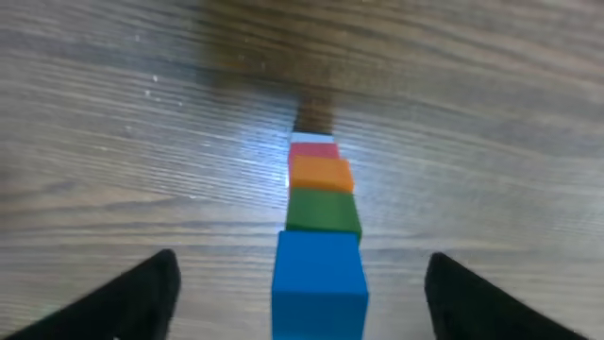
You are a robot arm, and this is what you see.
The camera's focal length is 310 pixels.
Q: how far are the fingertips from the blue cube at pixel column 319, row 278 in cm? Reply in plain English. About 1.5 centimetres from the blue cube at pixel column 319, row 278.
